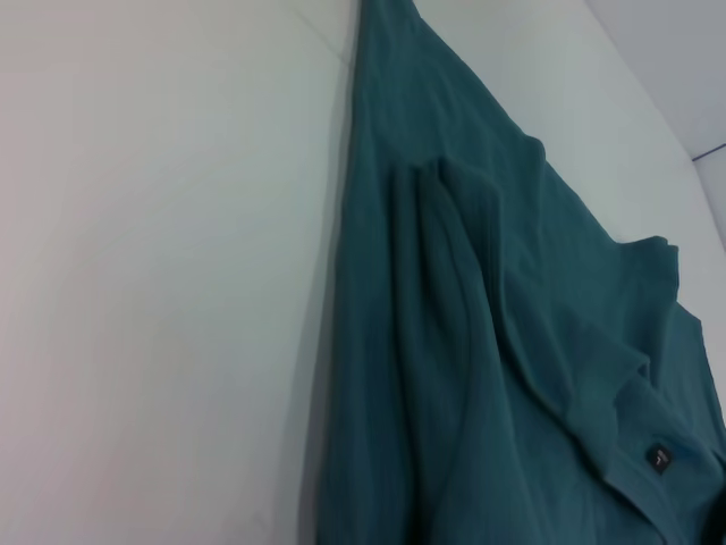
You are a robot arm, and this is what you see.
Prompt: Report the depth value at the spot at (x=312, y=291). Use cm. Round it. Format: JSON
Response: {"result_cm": 24}

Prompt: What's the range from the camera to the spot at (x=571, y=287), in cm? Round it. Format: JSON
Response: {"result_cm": 44}

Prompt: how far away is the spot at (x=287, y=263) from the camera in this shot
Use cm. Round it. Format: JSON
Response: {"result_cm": 24}

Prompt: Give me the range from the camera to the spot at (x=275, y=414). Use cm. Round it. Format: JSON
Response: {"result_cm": 21}

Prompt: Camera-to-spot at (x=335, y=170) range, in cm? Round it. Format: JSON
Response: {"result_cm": 29}

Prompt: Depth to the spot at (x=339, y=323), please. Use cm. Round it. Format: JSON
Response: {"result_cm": 25}

